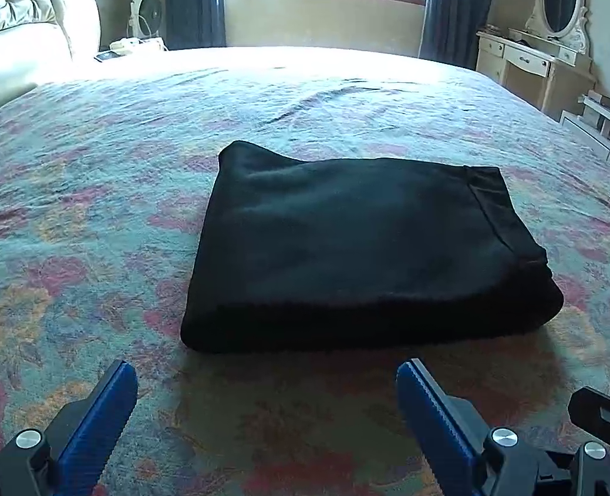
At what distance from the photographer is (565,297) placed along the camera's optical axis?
30.7 cm

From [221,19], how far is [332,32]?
98.9 centimetres

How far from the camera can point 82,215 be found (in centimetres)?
34.5

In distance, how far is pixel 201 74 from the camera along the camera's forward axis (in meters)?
0.92

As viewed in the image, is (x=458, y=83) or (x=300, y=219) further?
(x=458, y=83)

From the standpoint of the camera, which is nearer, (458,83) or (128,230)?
(128,230)

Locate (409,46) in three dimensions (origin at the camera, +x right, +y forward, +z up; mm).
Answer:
(1023, 2905, 1884)

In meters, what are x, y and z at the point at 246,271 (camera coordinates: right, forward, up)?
(-0.038, 0.236, -0.016)

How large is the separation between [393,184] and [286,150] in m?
0.20

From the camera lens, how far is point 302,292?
0.23 m

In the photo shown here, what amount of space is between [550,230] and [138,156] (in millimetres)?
573

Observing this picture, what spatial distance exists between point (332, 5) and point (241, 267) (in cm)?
330.9

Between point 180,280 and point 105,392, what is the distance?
0.641 feet

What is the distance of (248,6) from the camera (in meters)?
2.65

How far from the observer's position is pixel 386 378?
0.23 m

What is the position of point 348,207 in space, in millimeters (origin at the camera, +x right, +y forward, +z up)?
(37, 299, 34)

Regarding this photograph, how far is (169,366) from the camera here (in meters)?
0.21

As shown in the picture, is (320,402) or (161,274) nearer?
(320,402)

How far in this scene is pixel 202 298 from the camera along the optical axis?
0.22 meters

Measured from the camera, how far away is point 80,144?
19.90 inches

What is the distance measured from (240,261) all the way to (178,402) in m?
0.10

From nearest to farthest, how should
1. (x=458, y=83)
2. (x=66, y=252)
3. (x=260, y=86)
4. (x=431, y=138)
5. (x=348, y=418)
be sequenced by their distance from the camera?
(x=348, y=418) → (x=66, y=252) → (x=431, y=138) → (x=260, y=86) → (x=458, y=83)

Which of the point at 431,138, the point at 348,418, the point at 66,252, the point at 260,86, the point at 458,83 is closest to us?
the point at 348,418
